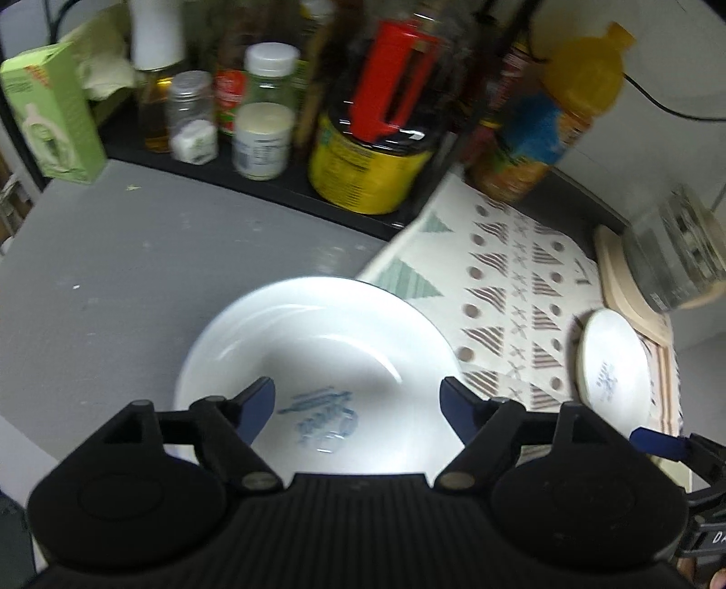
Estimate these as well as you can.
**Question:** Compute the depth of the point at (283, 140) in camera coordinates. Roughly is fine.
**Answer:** Around 27 cm.

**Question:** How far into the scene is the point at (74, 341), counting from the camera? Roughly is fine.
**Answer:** Its depth is about 21 cm.

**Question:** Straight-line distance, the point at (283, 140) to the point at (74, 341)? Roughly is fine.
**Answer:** Roughly 26 cm in a straight line.

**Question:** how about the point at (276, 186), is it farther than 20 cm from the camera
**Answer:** Yes

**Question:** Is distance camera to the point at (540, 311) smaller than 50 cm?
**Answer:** Yes

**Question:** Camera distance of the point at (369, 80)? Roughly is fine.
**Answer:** It's 19 cm away.

